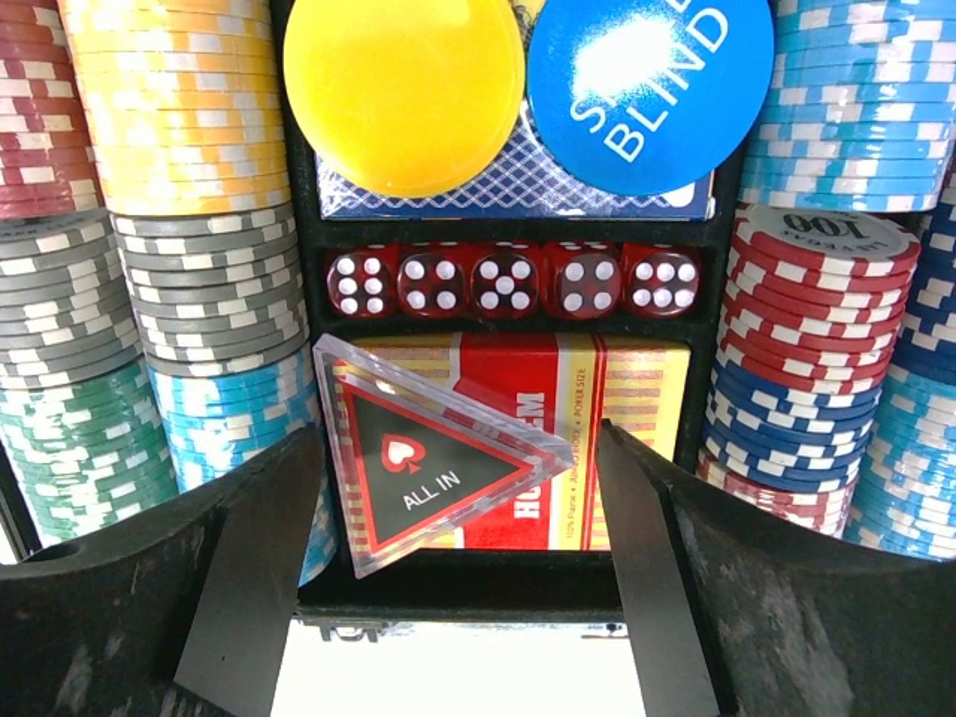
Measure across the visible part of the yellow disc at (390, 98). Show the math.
Real span ≈ 4.8 cm
Edges: (290, 98), (520, 98)
Span in the image = 520 - 290 = 230 px
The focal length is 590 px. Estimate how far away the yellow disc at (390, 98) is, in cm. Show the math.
Depth = focal length × real span / span in the image = 590 × 4.8 / 230 = 12.3 cm
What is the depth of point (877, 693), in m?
0.05
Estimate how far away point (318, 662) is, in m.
0.23
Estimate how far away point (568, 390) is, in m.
0.15
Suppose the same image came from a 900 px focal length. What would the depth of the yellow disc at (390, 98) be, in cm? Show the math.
Depth = focal length × real span / span in the image = 900 × 4.8 / 230 = 18.8 cm
